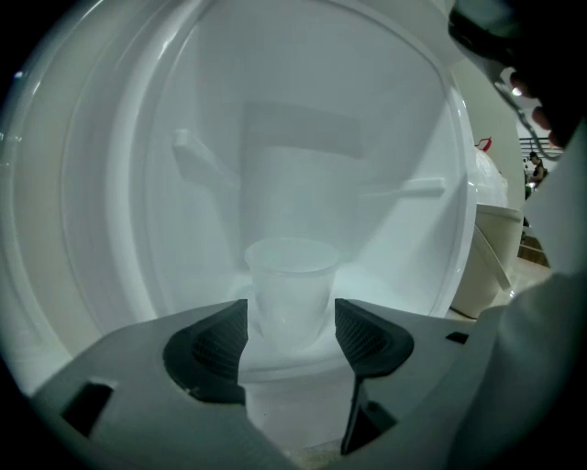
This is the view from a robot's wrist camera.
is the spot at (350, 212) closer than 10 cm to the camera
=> No
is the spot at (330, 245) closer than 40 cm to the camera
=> Yes
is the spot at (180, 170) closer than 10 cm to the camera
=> No
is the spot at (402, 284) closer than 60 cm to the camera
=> Yes
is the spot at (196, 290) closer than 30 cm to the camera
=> Yes
